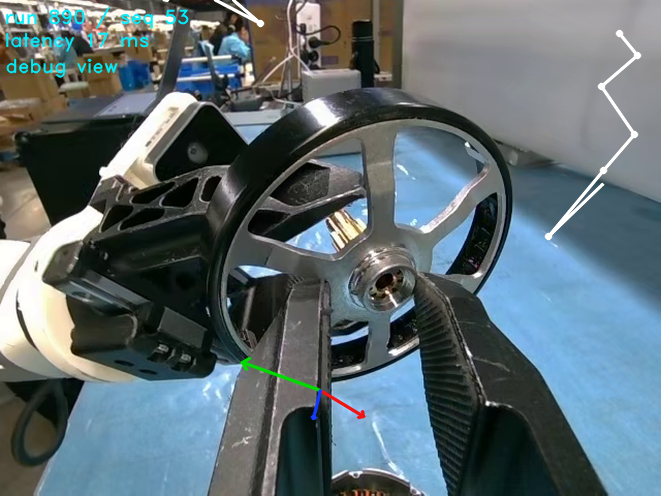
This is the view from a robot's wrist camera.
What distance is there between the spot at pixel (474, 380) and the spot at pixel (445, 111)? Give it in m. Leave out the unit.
0.056
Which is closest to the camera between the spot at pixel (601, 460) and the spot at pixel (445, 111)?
spot at pixel (445, 111)
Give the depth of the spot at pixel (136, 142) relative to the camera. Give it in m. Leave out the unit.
0.157
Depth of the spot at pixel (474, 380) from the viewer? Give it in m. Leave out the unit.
0.063
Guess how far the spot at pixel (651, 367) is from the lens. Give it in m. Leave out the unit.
0.350
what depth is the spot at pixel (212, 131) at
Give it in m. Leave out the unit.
0.162
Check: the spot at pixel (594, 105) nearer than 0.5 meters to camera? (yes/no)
no
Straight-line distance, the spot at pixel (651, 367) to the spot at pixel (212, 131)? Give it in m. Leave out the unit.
0.408
